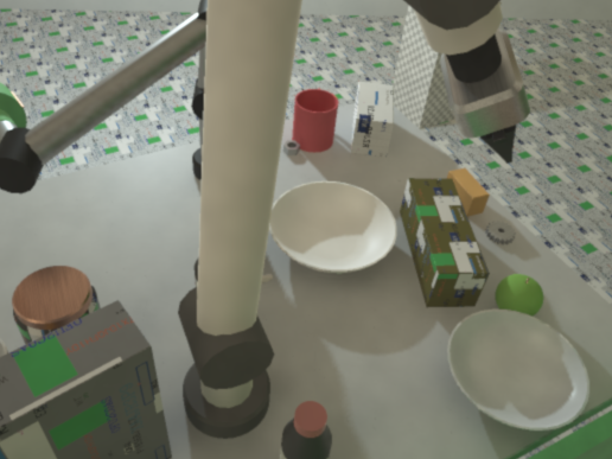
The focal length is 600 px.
| depth difference (the point at (471,262) farther than the bottle at (304,453)) | 0.246 m. |
| camera range to the gear at (499,233) | 0.937 m. |
| 3D dist the mug at (314,125) to the bottle at (304,453) | 0.610 m. |
| closer one (the point at (530,176), the point at (199,152)) | The point at (199,152). |
| the block at (469,191) vs the point at (81,401) nearer | The point at (81,401). |
